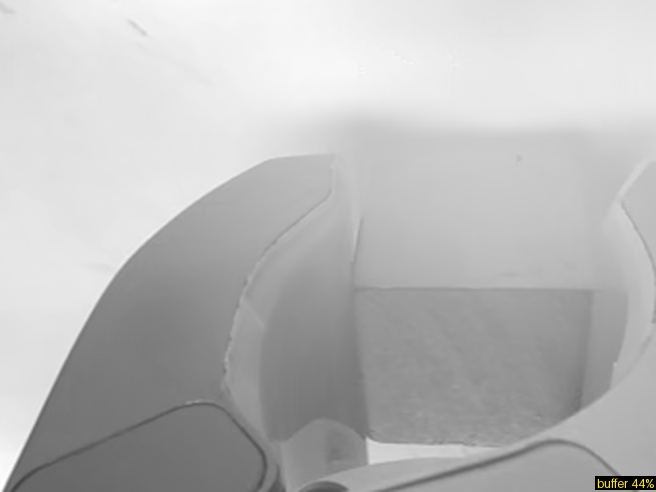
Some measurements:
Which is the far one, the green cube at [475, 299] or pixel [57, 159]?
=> pixel [57, 159]
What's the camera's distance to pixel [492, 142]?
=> approximately 0.179 meters
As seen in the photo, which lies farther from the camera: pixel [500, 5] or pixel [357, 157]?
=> pixel [357, 157]
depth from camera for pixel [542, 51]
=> approximately 0.163 meters
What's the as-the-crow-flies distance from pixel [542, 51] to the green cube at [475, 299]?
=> approximately 0.073 meters
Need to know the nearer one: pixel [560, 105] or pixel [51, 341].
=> pixel [560, 105]
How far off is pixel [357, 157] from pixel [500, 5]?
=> approximately 0.051 meters
